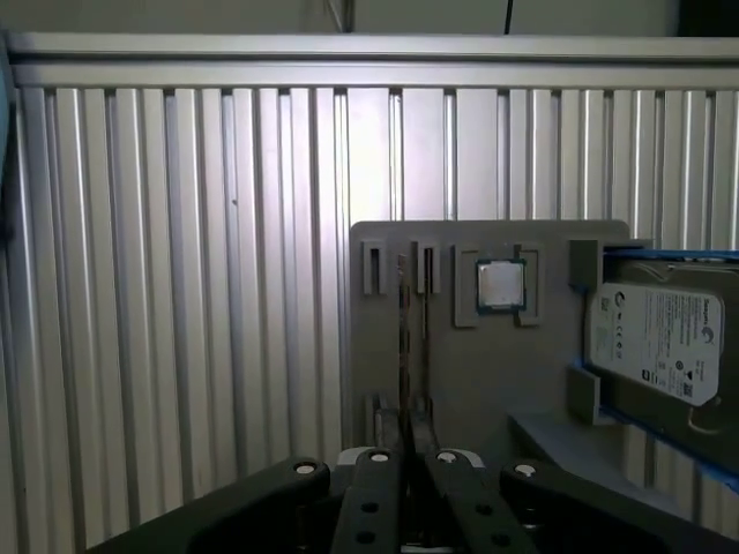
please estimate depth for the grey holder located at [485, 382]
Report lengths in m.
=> Approx. 0.331 m
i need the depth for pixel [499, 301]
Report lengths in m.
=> Approx. 0.316 m
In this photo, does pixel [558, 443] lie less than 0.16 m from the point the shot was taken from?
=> No
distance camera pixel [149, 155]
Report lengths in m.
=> Approx. 0.315 m
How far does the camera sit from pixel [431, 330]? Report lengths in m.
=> Approx. 0.325 m
